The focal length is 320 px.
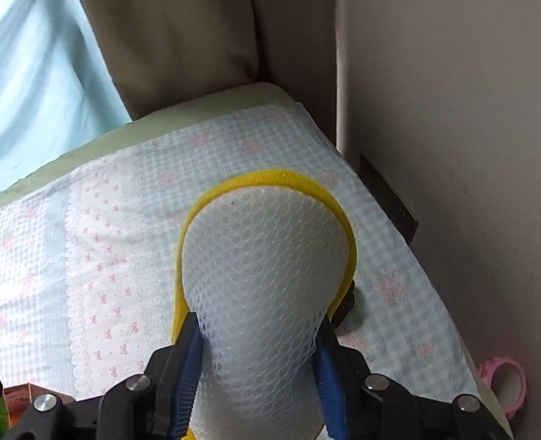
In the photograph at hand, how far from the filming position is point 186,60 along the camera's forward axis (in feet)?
2.209

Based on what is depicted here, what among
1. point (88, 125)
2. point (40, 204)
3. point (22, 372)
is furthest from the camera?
point (88, 125)

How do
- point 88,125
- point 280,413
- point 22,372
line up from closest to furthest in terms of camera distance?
point 280,413 < point 22,372 < point 88,125

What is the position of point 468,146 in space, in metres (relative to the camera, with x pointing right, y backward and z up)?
(0.321, -0.432, 0.124)

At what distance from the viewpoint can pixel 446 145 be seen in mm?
486

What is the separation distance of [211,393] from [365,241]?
1.260 ft

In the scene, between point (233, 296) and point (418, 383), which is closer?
point (233, 296)

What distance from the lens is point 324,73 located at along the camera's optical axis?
2.496ft

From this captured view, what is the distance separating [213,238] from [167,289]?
0.373 meters

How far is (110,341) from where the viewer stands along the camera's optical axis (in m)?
0.410

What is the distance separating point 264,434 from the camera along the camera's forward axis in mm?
95

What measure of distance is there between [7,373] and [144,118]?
676mm

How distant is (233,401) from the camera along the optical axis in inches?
3.83

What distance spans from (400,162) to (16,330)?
866 mm

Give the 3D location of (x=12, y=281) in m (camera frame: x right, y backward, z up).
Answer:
(-0.541, -0.492, -0.119)

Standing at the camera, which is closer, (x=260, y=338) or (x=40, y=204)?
(x=260, y=338)

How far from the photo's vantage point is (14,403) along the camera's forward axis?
0.292 meters

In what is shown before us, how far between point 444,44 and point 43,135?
1.131m

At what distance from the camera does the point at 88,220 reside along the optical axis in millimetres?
555

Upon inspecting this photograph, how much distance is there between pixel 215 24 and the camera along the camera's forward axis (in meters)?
0.609

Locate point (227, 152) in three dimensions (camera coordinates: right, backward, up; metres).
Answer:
(-0.082, -0.604, 0.133)

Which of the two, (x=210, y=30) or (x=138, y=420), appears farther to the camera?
(x=210, y=30)

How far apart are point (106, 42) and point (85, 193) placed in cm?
36.1
